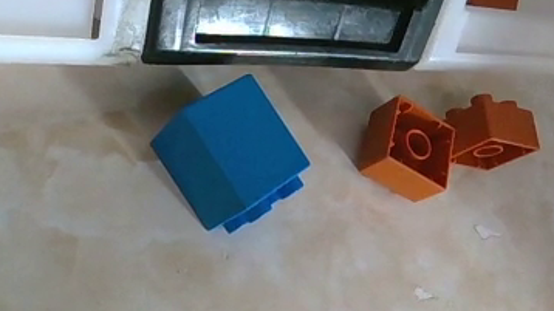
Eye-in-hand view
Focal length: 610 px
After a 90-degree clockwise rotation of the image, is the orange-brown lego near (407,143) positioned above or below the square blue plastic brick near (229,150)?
Below

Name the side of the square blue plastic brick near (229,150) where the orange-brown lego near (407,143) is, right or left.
Right

